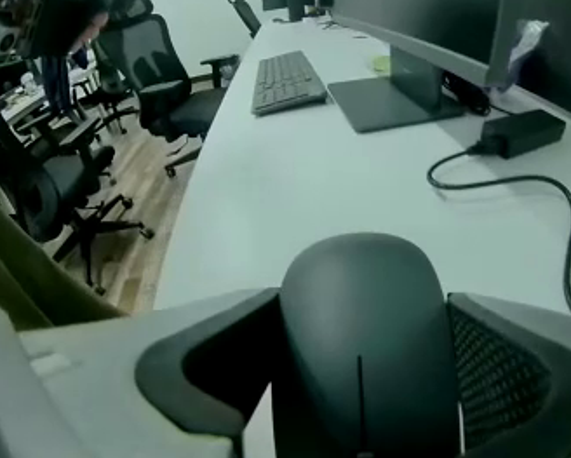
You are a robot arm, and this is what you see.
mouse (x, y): column 366, row 378
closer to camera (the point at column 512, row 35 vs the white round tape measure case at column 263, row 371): not in this picture
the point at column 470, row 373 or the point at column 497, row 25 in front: the point at column 470, row 373
